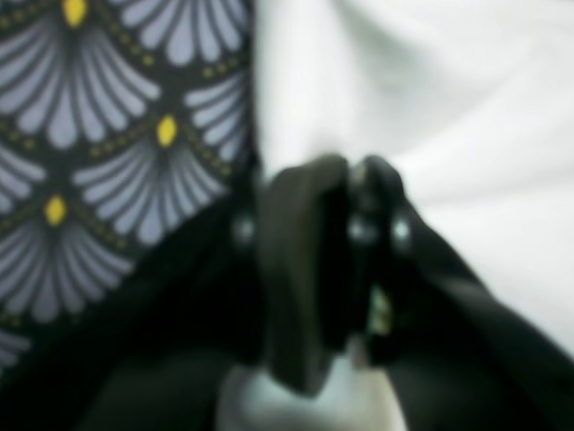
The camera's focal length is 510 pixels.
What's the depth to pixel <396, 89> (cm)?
Looks like 12.4 centimeters.
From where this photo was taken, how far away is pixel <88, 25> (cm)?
Roughly 10.5 centimeters.
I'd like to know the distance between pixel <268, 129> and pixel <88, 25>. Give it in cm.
They're about 4.3 centimeters apart.
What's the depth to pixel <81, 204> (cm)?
The camera is 11.5 centimeters from pixel <81, 204>.
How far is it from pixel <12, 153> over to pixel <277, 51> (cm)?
Somewhere around 6.0 centimeters.
